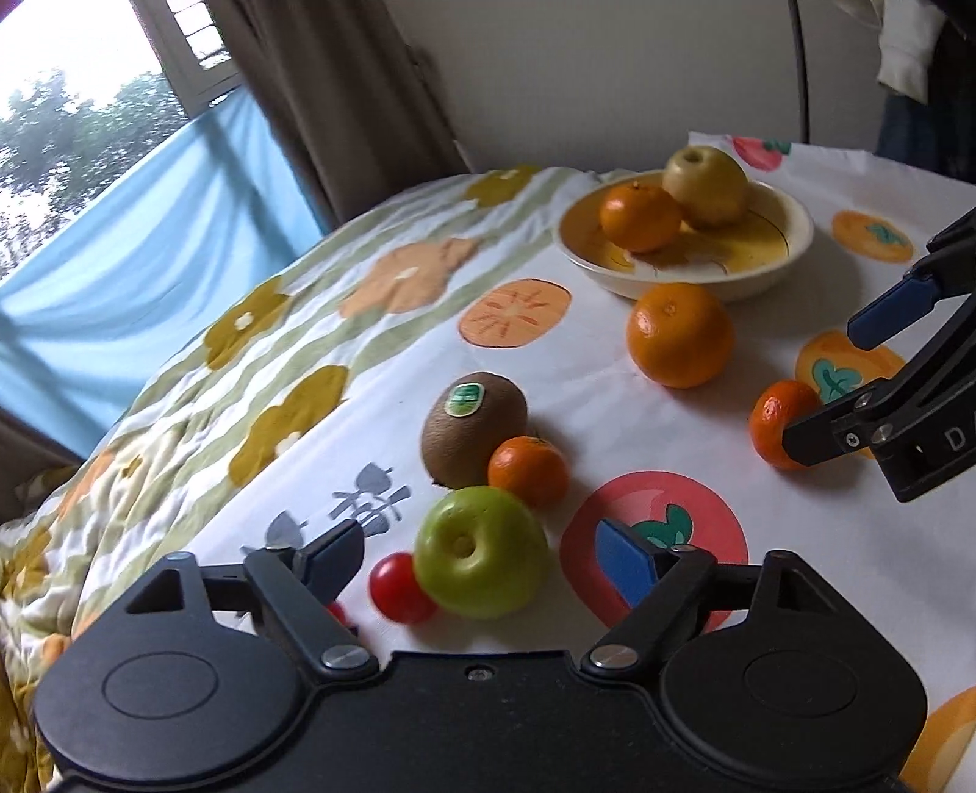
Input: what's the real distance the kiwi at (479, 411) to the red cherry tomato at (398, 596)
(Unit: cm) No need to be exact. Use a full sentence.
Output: A straight line from the kiwi at (479, 411) to the red cherry tomato at (398, 596) would be 9 cm long.
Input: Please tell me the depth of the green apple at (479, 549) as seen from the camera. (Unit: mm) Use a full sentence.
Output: The green apple at (479, 549) is at a depth of 157 mm.
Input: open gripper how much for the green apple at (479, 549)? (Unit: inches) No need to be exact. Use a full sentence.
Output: The green apple at (479, 549) is approximately 2 in in width.
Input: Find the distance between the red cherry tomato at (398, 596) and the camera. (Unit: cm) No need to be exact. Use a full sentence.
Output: From where the picture was taken, the red cherry tomato at (398, 596) is about 18 cm away.
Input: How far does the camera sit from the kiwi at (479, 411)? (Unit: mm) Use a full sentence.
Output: The depth of the kiwi at (479, 411) is 217 mm.
